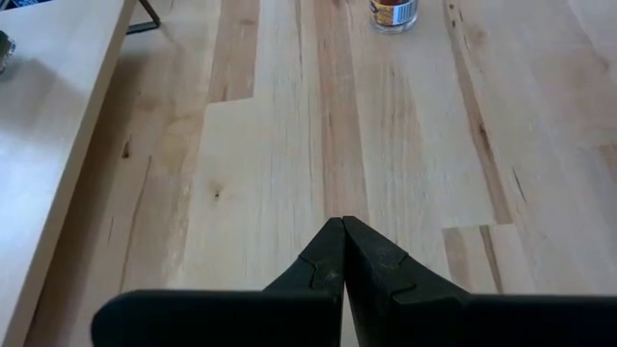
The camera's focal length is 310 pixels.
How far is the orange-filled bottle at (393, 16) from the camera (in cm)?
26.2
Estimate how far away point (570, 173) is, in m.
0.196
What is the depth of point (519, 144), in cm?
21.0
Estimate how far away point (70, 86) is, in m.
0.252
